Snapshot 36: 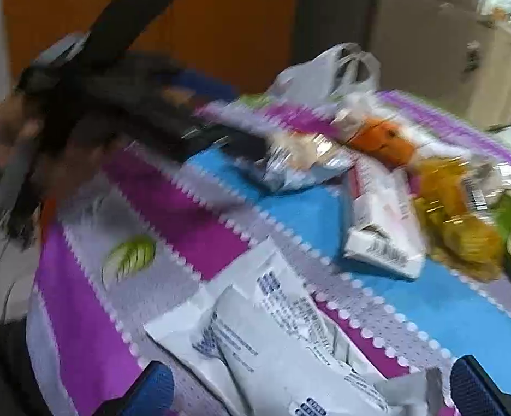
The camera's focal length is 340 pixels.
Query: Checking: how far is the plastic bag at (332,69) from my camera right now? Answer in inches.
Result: 28.3 in
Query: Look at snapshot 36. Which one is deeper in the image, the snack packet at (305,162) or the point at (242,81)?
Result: The point at (242,81)
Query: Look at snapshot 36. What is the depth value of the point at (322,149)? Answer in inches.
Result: 10.6 in
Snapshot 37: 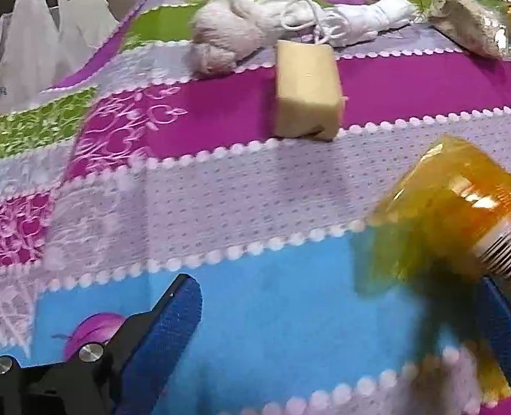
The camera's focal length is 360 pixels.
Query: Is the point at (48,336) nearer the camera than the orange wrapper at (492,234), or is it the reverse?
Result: The orange wrapper at (492,234)
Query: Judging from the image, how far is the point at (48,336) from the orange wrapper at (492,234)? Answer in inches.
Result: 6.9 in
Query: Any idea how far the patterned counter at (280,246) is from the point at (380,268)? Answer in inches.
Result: 1.6 in
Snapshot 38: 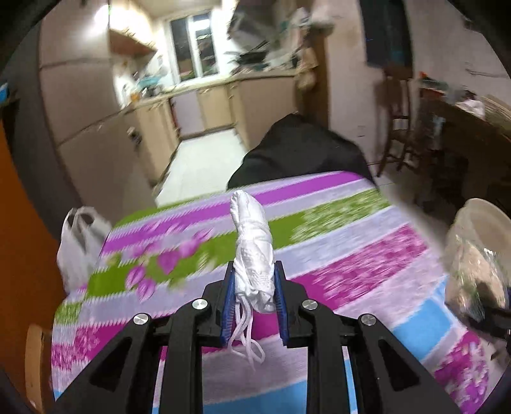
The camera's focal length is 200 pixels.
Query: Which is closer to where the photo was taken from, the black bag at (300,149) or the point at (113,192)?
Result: The point at (113,192)
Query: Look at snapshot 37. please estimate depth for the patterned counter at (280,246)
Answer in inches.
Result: 5.7 in
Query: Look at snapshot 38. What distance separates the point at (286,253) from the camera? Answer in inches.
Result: 9.4 in
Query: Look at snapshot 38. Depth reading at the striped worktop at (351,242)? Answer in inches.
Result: 9.3 in
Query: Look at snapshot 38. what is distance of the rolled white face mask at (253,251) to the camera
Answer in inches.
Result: 4.5 in
